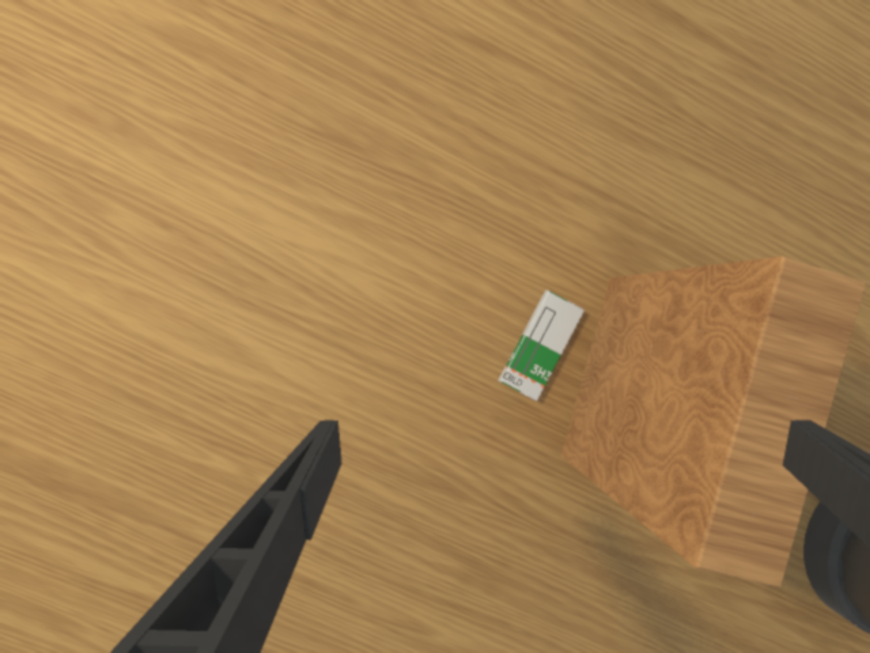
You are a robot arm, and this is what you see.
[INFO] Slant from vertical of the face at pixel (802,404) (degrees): 90 deg
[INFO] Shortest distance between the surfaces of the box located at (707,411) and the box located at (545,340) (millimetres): 11 mm
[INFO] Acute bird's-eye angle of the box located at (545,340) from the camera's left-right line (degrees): 62 deg
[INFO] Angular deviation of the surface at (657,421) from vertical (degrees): 0 deg
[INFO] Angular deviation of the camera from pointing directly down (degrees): 6 deg
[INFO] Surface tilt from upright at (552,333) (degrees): 90 deg
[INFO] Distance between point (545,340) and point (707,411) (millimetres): 107 mm
